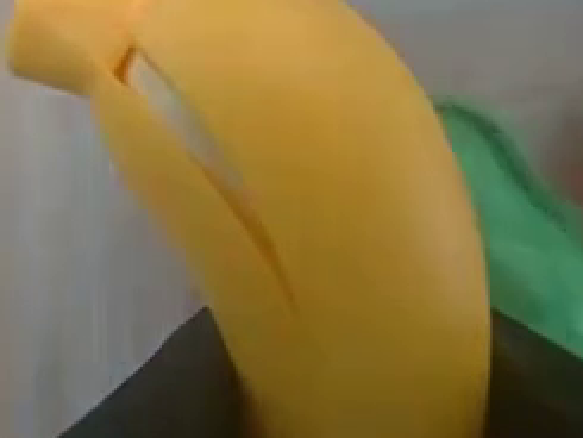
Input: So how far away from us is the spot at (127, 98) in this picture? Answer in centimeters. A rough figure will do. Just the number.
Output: 8
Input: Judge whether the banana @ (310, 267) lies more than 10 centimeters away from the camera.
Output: nope
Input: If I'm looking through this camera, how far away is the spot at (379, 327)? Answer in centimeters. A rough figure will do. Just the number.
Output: 8
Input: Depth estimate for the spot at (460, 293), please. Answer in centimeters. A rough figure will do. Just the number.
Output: 8
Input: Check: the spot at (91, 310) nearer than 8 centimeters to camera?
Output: nope
